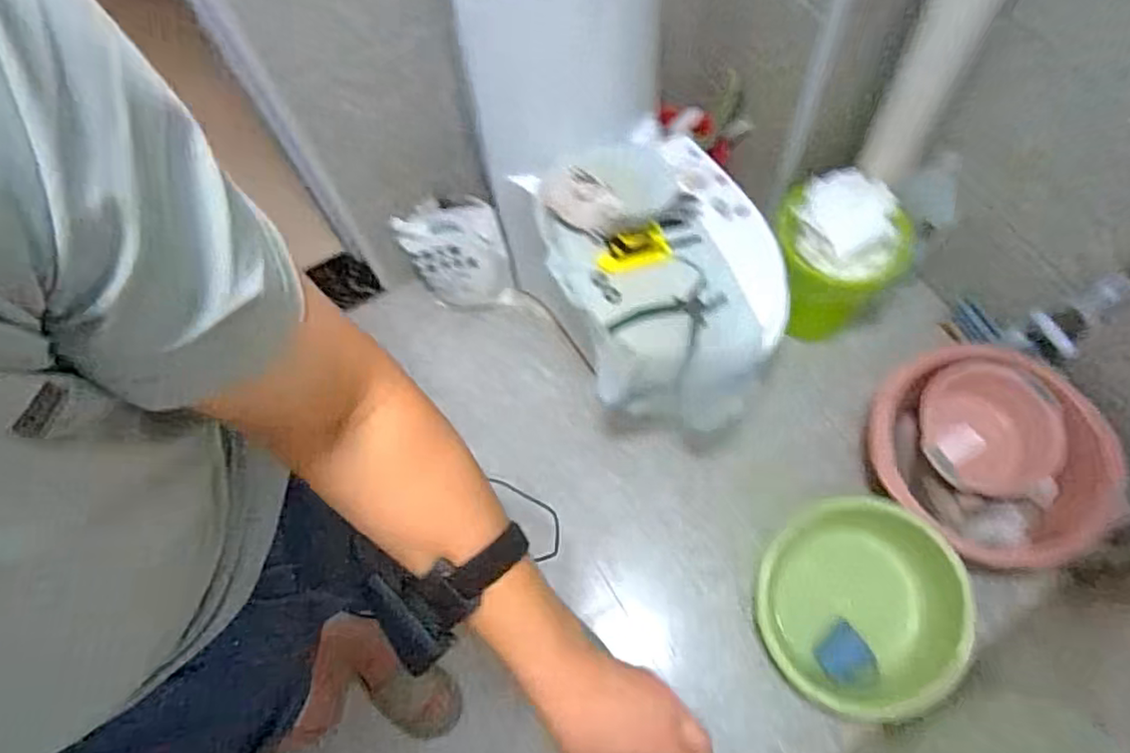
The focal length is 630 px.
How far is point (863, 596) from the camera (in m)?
1.032
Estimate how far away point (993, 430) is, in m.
1.185
